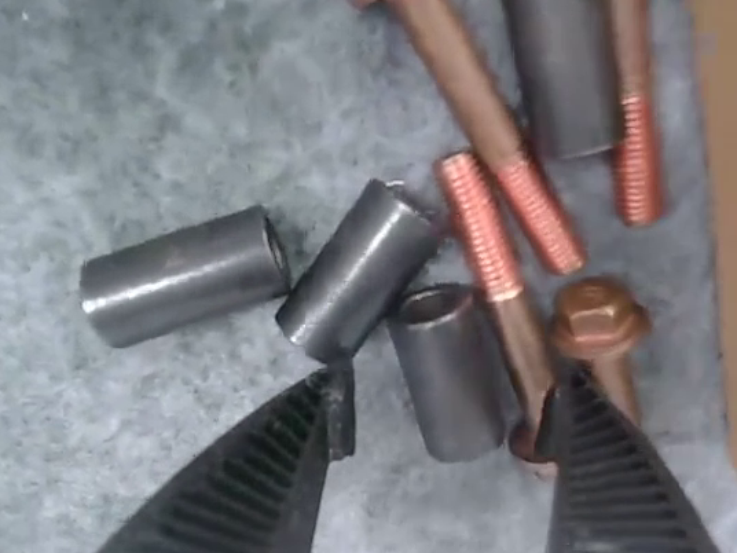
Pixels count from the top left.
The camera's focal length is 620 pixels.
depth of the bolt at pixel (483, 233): 0.123 m.
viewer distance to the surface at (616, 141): 0.116 m.
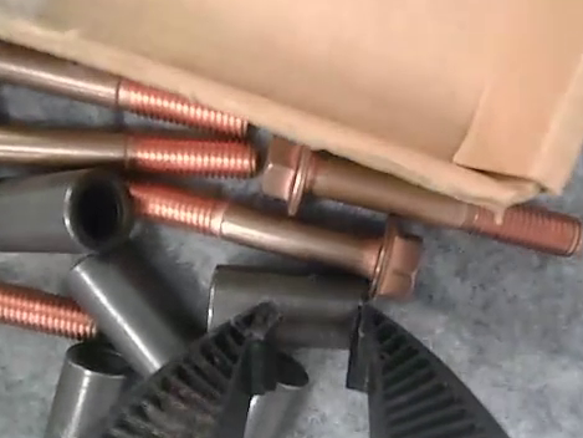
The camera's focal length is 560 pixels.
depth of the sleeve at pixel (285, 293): 0.127 m.
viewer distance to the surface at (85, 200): 0.120 m.
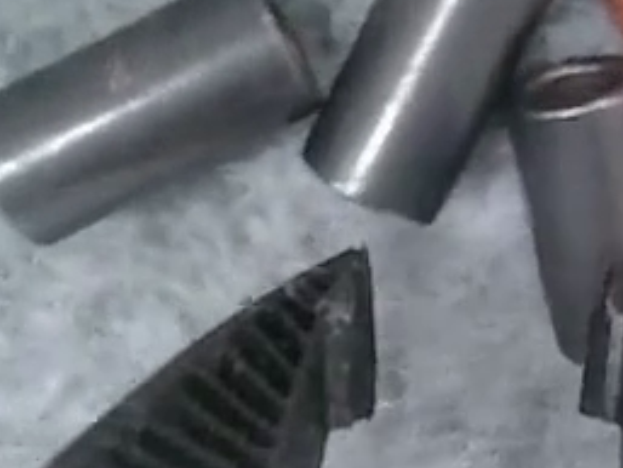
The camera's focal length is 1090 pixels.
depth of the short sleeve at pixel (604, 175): 0.119 m.
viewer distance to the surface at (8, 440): 0.146 m.
